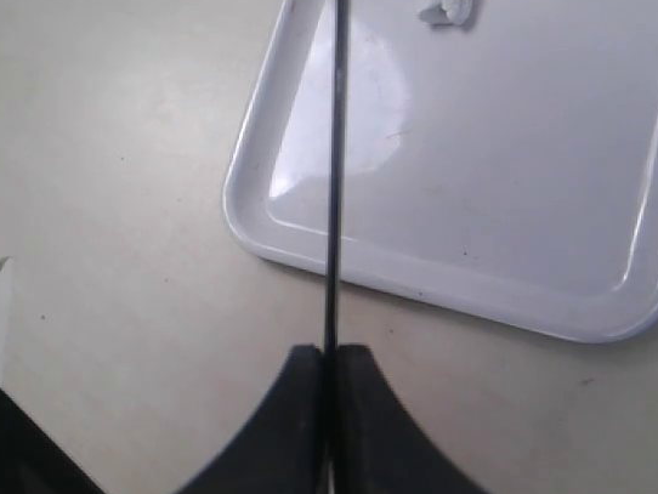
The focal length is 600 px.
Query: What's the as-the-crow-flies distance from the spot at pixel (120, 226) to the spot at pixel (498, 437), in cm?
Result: ~20.3 cm
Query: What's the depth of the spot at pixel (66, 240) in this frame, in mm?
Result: ~313 mm
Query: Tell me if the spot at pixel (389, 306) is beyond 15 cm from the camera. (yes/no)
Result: Yes
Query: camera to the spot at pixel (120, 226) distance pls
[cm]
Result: ~30.4 cm
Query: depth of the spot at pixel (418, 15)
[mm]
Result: ~273 mm
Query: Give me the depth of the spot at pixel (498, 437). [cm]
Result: ~23.0 cm
